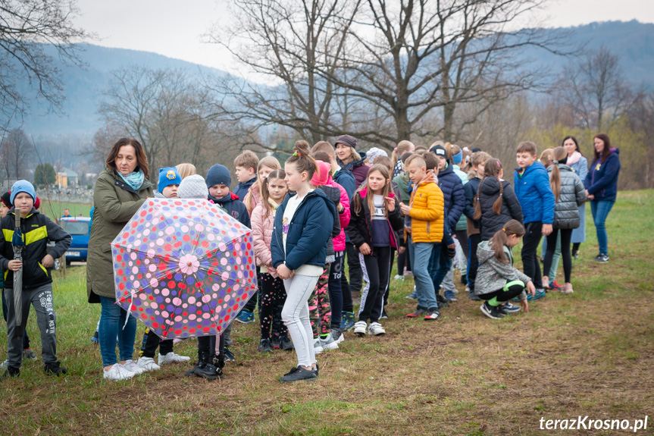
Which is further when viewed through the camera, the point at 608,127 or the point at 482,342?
the point at 608,127

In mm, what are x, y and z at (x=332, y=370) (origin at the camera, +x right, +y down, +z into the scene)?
(50, 1449, 5176)

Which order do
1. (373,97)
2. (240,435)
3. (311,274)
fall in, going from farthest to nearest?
(373,97)
(311,274)
(240,435)

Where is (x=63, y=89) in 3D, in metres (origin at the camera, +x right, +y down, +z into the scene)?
(-7.14, -3.49, 14.73)

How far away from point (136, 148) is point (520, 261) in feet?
27.4

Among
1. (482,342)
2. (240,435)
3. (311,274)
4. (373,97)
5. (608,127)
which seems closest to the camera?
(240,435)

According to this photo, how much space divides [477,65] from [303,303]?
16909 mm

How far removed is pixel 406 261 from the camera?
10008 mm

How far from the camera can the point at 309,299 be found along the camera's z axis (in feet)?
18.4

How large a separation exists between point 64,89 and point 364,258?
11766 mm

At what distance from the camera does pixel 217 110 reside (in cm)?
2042

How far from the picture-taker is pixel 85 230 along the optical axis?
20.8 metres

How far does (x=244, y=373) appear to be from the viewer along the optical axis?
5176mm

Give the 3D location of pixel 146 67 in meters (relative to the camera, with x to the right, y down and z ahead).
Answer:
(-18.04, -15.08, 54.41)

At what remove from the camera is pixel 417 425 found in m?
3.72

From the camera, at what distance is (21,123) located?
11.7 meters

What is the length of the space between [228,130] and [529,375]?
1738 centimetres

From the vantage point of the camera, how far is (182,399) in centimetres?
439

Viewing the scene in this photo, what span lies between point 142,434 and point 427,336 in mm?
3788

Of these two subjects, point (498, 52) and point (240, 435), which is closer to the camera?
point (240, 435)

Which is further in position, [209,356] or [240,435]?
[209,356]

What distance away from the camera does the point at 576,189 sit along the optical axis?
8.99 m

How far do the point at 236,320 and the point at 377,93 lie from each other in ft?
42.4
